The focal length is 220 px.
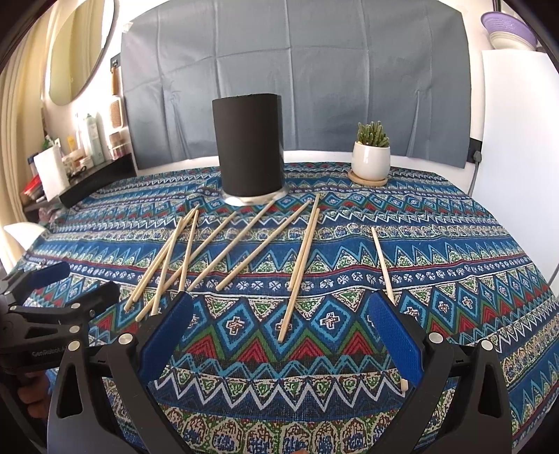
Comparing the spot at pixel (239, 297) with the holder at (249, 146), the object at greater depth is the holder at (249, 146).
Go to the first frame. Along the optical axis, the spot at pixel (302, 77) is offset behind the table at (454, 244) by 245 mm.
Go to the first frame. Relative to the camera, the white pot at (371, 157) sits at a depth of 345 mm.
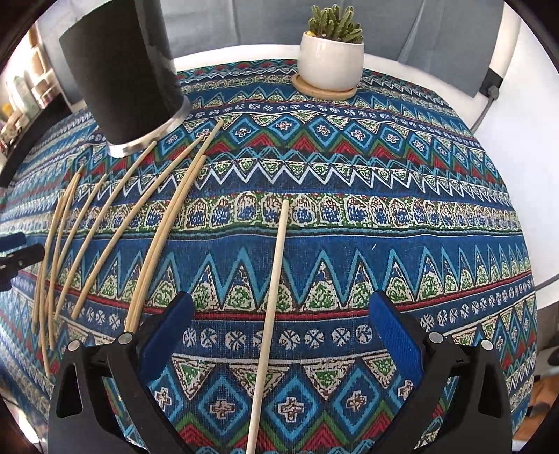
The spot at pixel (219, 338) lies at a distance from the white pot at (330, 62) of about 260 mm.
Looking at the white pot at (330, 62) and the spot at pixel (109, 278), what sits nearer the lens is the spot at pixel (109, 278).
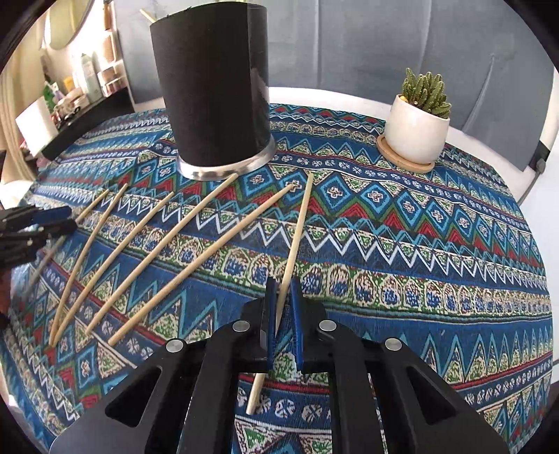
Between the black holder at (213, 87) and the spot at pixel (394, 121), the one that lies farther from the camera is the spot at pixel (394, 121).
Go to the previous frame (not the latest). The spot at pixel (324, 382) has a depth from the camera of 93 mm.
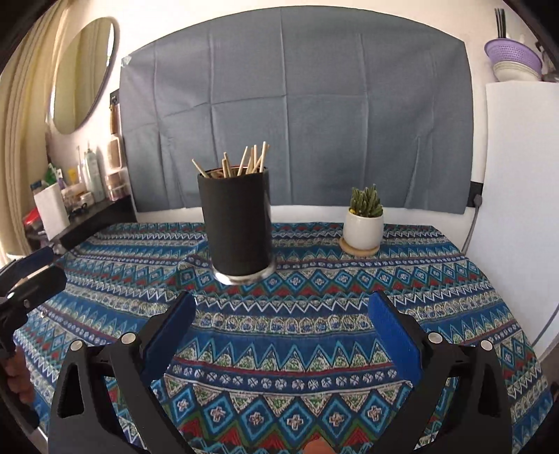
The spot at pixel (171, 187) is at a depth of 620 mm.
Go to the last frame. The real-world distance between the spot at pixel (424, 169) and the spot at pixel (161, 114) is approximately 798 mm.
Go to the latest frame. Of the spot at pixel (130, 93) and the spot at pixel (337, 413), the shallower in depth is the spot at pixel (337, 413).
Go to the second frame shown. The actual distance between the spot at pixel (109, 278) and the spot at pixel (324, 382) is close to 156 mm.
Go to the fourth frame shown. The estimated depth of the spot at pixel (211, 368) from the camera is 189 mm.
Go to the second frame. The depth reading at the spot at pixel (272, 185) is 149 mm.
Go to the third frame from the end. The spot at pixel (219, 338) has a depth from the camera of 104 mm.
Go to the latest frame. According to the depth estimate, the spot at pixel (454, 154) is 452 mm from the camera.
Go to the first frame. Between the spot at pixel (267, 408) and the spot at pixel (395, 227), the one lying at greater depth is the spot at pixel (395, 227).
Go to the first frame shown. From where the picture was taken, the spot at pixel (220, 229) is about 265 mm away.
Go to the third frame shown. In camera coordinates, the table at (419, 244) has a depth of 147 mm.
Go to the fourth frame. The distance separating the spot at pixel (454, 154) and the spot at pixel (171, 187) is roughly 892 mm.
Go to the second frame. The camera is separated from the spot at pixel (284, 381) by 95 mm.
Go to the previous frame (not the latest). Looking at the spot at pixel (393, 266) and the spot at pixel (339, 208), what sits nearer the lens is the spot at pixel (393, 266).
